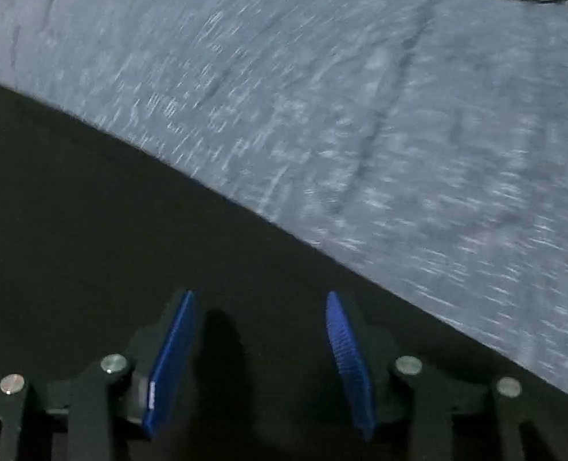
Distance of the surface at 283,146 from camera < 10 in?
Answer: yes
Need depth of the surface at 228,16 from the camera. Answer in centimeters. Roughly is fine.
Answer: 23
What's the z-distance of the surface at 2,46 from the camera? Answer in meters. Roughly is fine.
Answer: 0.25
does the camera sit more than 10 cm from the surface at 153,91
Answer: yes
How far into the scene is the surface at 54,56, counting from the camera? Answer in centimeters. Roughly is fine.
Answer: 22
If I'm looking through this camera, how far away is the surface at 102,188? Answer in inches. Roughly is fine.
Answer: 7
